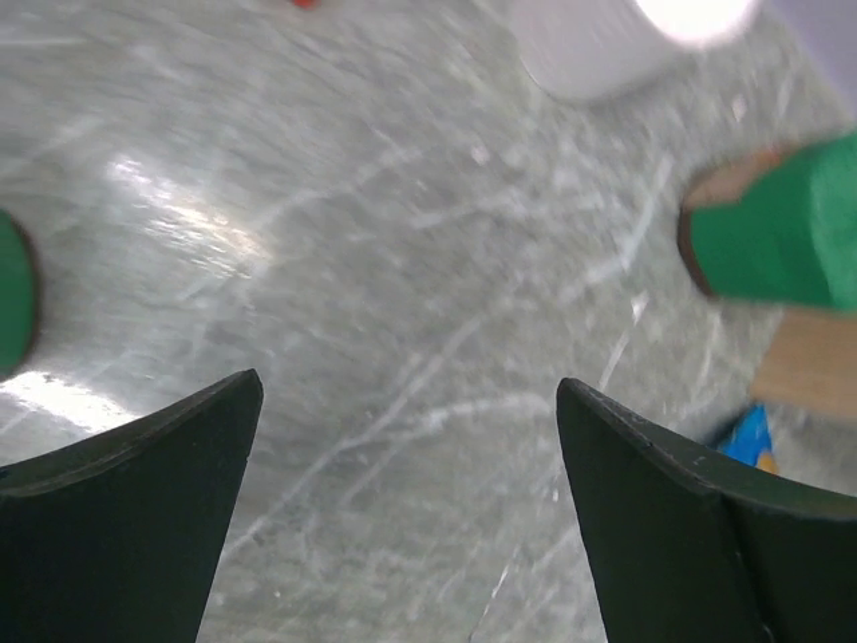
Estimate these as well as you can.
Q: Relative to the green-wrapped paper towel roll at (769, 228), is steering to the left a move toward or away from it? Format: JSON
A: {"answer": "away from"}
Q: Of right or left, which half of the picture lacks the green-wrapped paper towel roll at (769, 228)? Format: JSON
A: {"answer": "left"}
Q: Suppose a half-photo thumbnail must include the white roll at (591, 50). Which half, right or left, should it show? Format: JSON
A: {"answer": "right"}
